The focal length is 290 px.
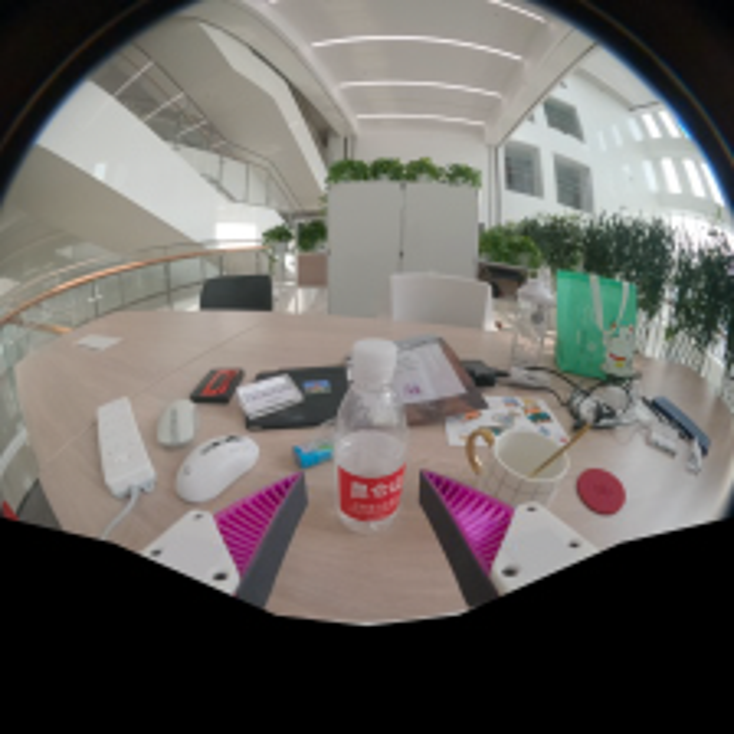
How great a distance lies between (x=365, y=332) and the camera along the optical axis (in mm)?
820

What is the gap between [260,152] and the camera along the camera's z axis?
13.041 ft

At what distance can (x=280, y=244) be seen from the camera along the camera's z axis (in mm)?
2897

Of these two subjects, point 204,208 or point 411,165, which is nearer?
point 411,165

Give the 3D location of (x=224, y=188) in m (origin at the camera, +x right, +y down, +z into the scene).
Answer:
(-2.283, -2.799, 3.435)

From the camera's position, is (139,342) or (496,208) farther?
(496,208)

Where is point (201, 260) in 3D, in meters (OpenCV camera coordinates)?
(-2.423, -1.520, 3.427)

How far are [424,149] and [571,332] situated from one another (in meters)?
6.436

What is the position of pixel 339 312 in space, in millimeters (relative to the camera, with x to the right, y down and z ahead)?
(-319, -564, 3036)

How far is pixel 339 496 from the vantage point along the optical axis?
218 millimetres

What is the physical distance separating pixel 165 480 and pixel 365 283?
2793 mm

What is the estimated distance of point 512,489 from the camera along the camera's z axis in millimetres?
208

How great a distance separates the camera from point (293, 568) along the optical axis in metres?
0.189

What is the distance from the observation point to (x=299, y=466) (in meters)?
0.308

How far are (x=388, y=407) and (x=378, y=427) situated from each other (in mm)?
15

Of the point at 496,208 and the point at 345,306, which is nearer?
the point at 345,306

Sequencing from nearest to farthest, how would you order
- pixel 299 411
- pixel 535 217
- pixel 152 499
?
pixel 152 499
pixel 299 411
pixel 535 217

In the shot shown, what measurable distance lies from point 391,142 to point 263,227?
351.0cm

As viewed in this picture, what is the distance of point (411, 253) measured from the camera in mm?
2684

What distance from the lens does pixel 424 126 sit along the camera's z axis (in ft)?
15.209

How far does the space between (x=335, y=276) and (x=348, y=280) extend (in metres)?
0.145

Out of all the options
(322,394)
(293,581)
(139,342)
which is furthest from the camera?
(139,342)

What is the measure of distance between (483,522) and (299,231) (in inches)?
130.45
